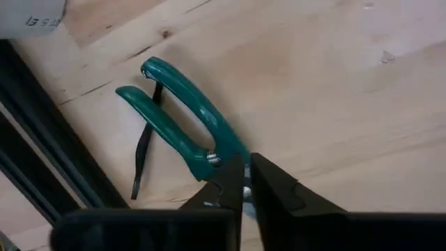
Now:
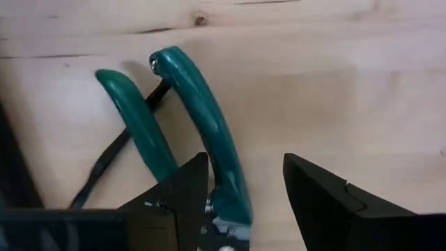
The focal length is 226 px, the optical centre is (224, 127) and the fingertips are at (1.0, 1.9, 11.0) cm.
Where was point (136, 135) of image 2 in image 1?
[156, 126]
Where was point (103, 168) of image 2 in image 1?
[143, 154]
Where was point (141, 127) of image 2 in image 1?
[157, 119]
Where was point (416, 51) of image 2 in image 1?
out of view
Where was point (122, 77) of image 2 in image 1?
[133, 88]
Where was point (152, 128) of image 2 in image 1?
[164, 117]
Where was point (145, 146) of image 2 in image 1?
[164, 132]
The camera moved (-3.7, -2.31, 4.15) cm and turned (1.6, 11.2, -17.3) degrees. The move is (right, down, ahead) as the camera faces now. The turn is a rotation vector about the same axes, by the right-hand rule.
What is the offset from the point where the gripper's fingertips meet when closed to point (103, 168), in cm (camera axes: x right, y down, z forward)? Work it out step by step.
Same point in image 1: (143, 154)
Lens distortion: small
Corrected for the turn = (143, 154) rotated by (-1.6, -11.2, 17.3) degrees = (83, 128)
Shift in y = 128 - 168 = -40 px
Pixels from centre = 128 - 127 = 1 px
Depth = (focal length × move down - pixels from centre × move ahead) / shift = (226 × (-2.31) - 1 × 4.15) / (-40) = (-522.06 - 4.15) / (-40) = -526.21 / (-40) = 13.2 cm
Right of the camera = (x - centre x) × depth / focal length = (103 - 224) × 13.2 / 226 = -7.1 cm
Down from the camera = (y - centre y) × depth / focal length = (168 - 127) × 13.2 / 226 = 2.4 cm
From the fingertips = (right, down, depth) - fingertips = (-7.1, 2.4, 13.2) - (1.0, 1.9, 11.0) = (-8.1, 0.5, 2.2) cm
Would closing now pinch that exact spot? no
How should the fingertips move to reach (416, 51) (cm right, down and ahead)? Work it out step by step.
Same point in image 1: out of view, so can't triangulate
Depth ≈ 10.1 cm
Right of the camera ≈ 8.7 cm
Down from the camera ≈ -3.5 cm
From the fingertips = (right, down, depth) - fingertips = (8.7, -3.5, 10.1) - (1.0, 1.9, 11.0) = (7.7, -5.4, -0.9) cm
Would closing now pinch that exact spot? no
